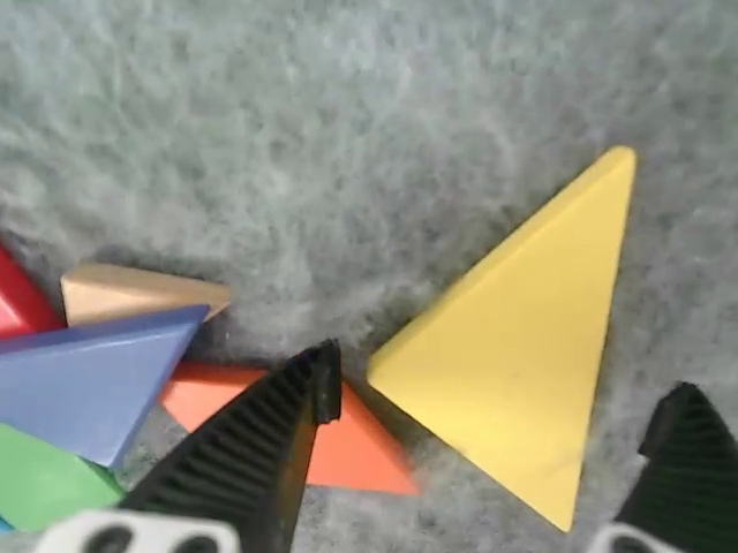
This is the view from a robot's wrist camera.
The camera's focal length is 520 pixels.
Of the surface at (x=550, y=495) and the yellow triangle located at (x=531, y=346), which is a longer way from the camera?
surface at (x=550, y=495)
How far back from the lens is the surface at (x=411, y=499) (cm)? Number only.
14.3
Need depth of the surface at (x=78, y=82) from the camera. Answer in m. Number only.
0.095
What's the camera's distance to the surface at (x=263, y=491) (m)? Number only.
0.083
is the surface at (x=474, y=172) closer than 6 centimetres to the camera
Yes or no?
no
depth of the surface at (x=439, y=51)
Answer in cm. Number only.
9.1
